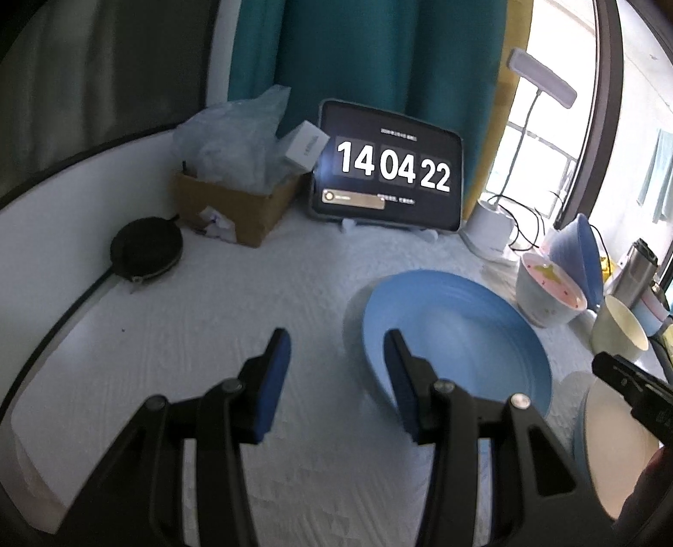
[request] Which is nearest the camera out of point column 301, row 381 and point column 418, row 400?
[reply] point column 418, row 400
[request] Please tell me whether point column 270, row 203 or point column 497, row 96 is farther from the camera.
[reply] point column 497, row 96
[request] Please report the distance between the lens and point column 299, row 301.
[reply] 9.3in
[request] What depth would a depth sensor at the camera report for point column 535, row 389?
[reply] 6.8in
[request] Point column 227, row 143 is how far from the camera?
[reply] 8.9in
